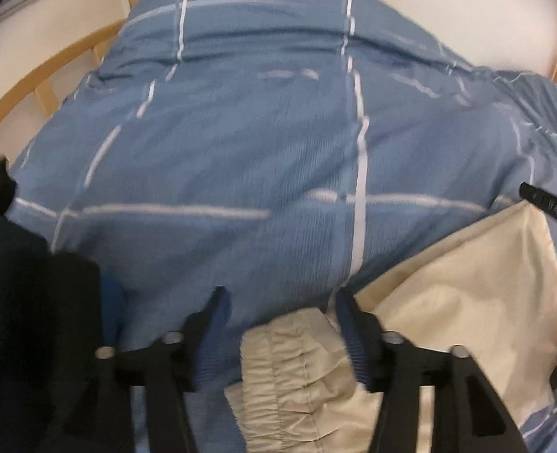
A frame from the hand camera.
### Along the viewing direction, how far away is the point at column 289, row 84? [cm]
29.4cm

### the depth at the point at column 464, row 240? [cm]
16.9cm

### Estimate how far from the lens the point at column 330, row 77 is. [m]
0.301m

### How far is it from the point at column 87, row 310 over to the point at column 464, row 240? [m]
0.297m

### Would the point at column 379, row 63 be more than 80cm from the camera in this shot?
no

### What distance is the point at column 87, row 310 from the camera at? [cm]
11.1cm

